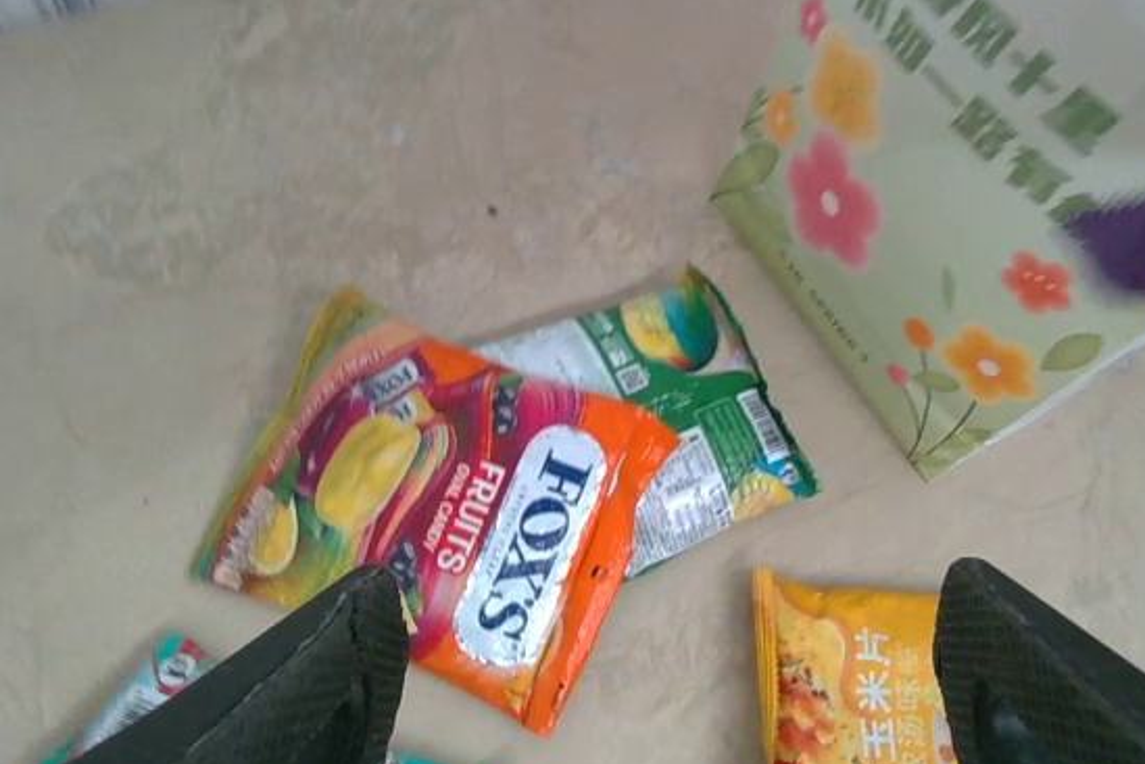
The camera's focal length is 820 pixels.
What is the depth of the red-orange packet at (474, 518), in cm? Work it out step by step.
Physical size ≈ 16.1 cm
Endpoints: (270, 424), (618, 584)
Size in pixels = √((618 − 270)² + (584 − 424)²) = 383 px
Depth = focal length × physical size ÷ size in pixels = 820 × 16.1 ÷ 383 = 34.5 cm
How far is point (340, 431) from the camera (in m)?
0.329
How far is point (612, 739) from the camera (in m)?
0.335
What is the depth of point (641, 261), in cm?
45.9
